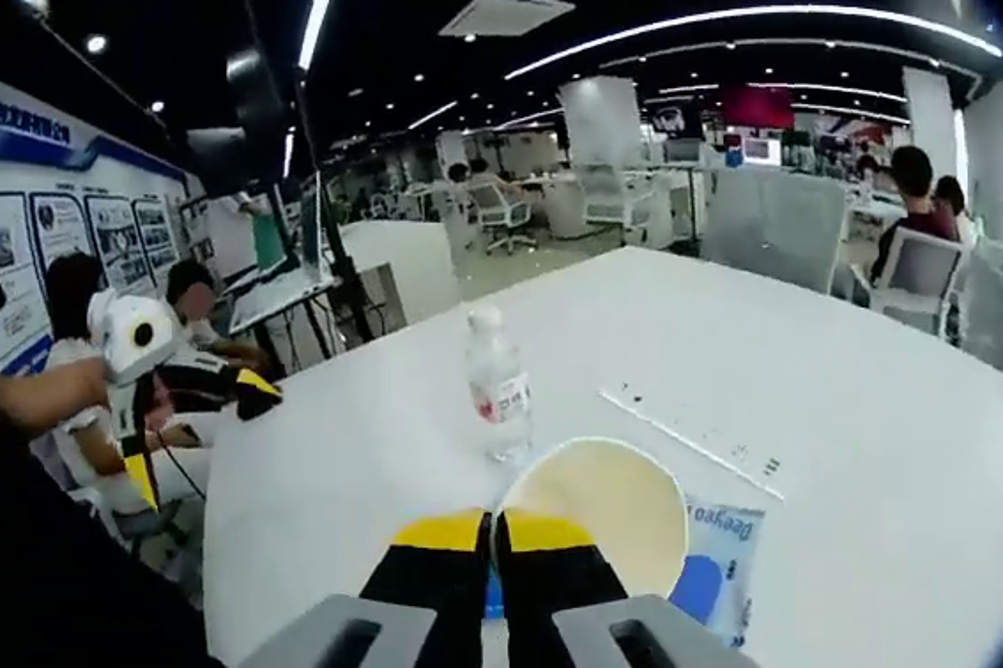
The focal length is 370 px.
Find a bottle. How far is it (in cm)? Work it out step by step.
Position in the image: (499, 384)
Endpoints: (470, 389), (525, 376)
Apparent size = √((525 − 470)² + (389 − 376)²) = 57 px
Actual size ≈ 5.8 cm
Depth = focal length × actual size / apparent size = 370 × 5.8 / 57 = 37.6 cm
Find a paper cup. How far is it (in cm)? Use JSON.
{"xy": [602, 485], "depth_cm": 12.4}
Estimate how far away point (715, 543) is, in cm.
24.8
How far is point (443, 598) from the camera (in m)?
0.067
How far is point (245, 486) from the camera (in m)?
0.425
